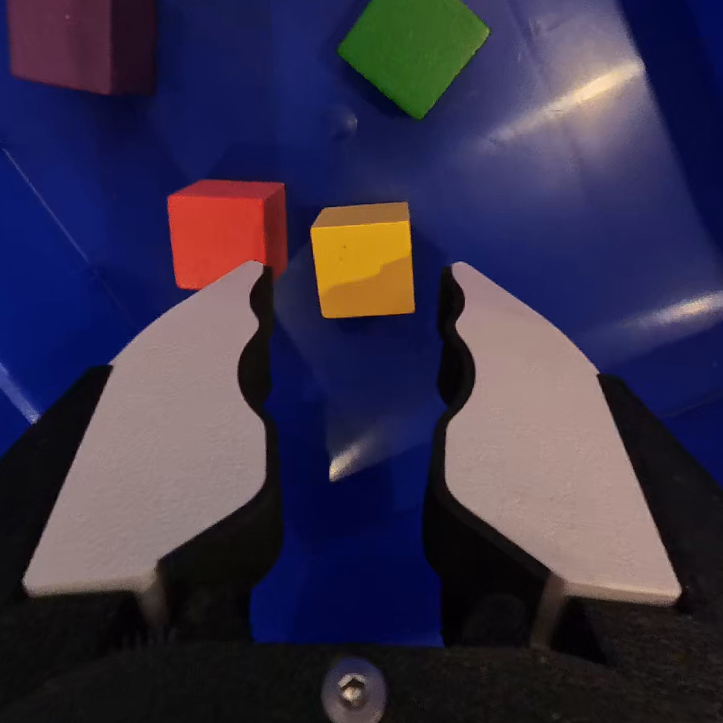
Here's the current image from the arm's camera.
[request] Give me the direct distance from the green cube at (412, 34) to point (416, 108). Answer in mm.
[reply] 16 millimeters
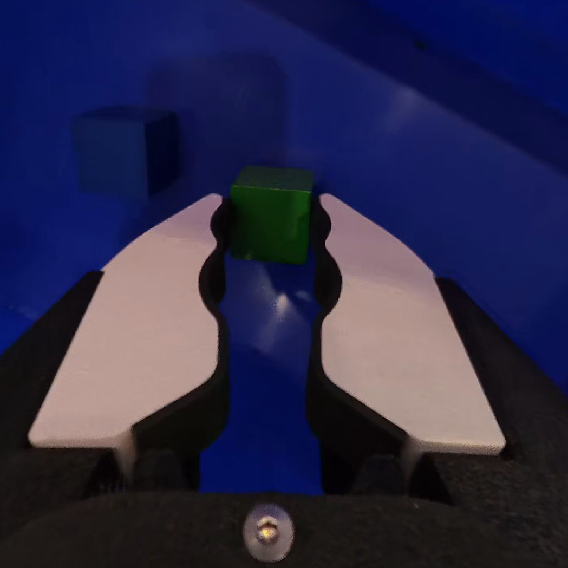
[request] Give me the direct distance from point (460, 172) to the green cube at (269, 227). Answer in mm.
[reply] 70 millimeters
